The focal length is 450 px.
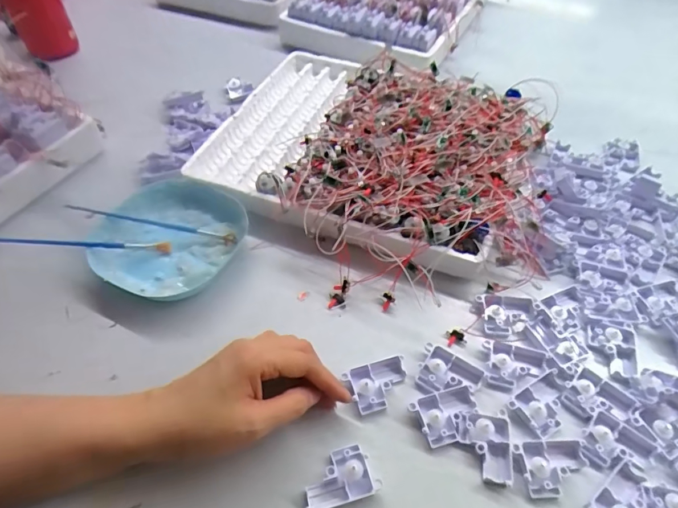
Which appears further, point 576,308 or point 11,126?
point 11,126

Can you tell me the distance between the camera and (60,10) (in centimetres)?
63.2

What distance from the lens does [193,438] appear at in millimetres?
290

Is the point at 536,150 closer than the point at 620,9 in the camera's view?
Yes

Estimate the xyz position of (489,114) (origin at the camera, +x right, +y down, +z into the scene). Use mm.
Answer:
(171, -160, 518)

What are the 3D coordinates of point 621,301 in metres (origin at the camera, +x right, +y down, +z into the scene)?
(0.256, 0.043, 0.411)

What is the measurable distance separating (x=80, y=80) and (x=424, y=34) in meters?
0.612

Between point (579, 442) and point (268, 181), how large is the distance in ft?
1.145

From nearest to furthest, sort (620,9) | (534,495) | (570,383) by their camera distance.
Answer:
(534,495) → (570,383) → (620,9)

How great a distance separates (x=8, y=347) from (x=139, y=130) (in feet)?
1.040

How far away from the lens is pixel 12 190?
455 millimetres

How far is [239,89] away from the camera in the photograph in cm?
62.8

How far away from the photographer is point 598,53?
69.5 centimetres

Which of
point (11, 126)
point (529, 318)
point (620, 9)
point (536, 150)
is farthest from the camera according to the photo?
point (620, 9)

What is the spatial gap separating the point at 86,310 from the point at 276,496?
0.754ft

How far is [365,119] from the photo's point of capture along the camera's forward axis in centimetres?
51.5

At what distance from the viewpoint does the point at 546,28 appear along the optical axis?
711 mm

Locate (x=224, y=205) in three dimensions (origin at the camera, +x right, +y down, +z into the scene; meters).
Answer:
(-0.118, -0.050, 0.468)

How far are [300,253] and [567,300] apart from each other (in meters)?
0.252

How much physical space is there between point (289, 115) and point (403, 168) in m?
0.186

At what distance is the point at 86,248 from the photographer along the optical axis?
412 mm

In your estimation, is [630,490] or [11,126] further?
[11,126]

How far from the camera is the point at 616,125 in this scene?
1.985 feet
